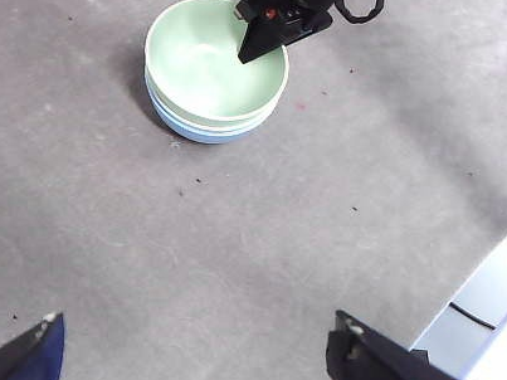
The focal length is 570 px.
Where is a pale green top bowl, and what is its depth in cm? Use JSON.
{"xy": [195, 68], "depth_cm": 59.6}
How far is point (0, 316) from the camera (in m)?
0.485
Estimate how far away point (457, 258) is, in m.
0.593
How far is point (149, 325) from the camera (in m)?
0.504
